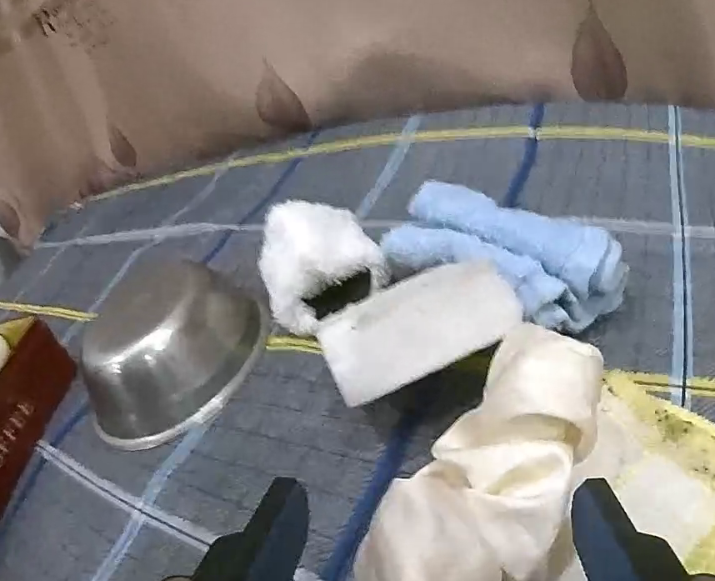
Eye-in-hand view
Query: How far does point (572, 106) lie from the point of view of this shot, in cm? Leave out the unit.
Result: 35.8
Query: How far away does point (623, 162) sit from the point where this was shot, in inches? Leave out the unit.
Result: 11.8
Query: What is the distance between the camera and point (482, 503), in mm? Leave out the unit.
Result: 109
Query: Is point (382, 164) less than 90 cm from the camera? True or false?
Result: true
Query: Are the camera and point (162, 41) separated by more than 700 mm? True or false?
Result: false
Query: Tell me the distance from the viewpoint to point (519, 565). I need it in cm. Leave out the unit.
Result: 10.6
